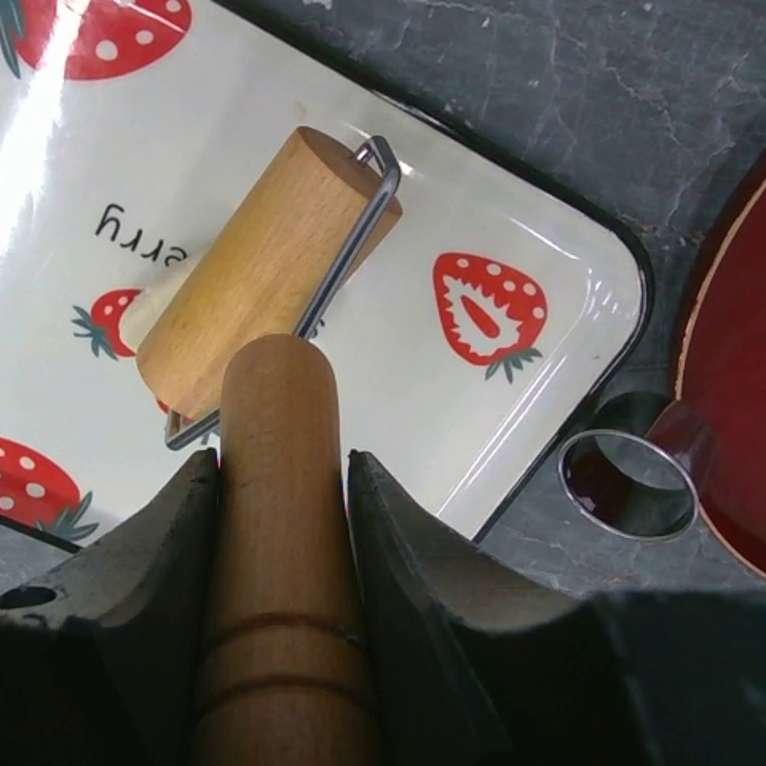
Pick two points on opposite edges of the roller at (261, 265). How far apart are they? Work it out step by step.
Real size ≈ 9.6 cm
Opposite edges: (149, 386), (358, 162)
Size in the image = √((358 - 149)² + (386 - 162)²) = 306 px
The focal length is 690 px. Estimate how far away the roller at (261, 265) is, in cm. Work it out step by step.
Distance from the camera = focal length · real size / size in the image = 690 · 9.6 / 306 = 21.6 cm
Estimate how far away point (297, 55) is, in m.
0.264
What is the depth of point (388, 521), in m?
0.100
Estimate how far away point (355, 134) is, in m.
0.278
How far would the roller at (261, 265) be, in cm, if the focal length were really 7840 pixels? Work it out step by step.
Distance from the camera = focal length · real size / size in the image = 7840 · 9.6 / 306 = 246.0 cm
